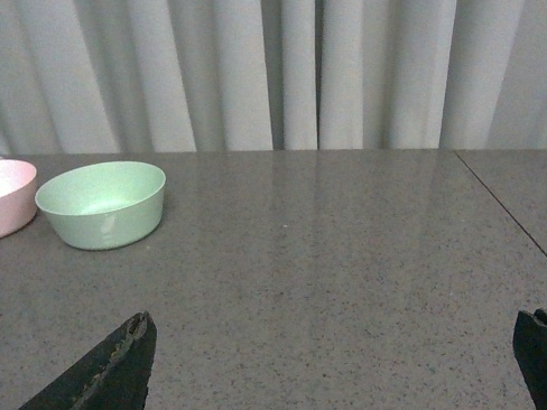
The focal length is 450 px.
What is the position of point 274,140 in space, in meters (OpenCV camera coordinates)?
(0.001, -0.092, 0.646)

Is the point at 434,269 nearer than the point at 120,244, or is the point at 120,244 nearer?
the point at 434,269

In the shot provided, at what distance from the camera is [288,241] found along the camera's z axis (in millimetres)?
418

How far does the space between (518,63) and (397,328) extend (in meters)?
0.462

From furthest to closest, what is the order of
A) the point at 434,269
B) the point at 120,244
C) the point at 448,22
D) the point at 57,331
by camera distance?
the point at 448,22
the point at 120,244
the point at 434,269
the point at 57,331

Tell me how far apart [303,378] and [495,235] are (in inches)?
10.03

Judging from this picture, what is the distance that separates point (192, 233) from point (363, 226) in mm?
168

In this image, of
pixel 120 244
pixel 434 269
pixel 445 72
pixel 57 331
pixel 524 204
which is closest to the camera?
pixel 57 331

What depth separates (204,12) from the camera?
571 millimetres

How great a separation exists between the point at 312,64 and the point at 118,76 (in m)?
0.262

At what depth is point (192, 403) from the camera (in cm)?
26.0

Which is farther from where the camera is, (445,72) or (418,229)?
(445,72)

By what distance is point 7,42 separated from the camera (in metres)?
0.580

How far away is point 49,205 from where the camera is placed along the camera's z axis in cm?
42.1

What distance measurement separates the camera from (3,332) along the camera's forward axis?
1.051ft

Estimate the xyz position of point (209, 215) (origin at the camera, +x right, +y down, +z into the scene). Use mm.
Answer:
(-67, 11, 466)

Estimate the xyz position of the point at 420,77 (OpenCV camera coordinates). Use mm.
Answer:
(194, -168, 587)

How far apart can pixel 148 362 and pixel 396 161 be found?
53.2 cm

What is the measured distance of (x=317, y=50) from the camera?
23.21 inches

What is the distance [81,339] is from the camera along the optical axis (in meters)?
0.310

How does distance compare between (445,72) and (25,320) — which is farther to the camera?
(445,72)

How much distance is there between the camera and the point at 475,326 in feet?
1.022

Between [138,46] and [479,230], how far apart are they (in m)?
0.457
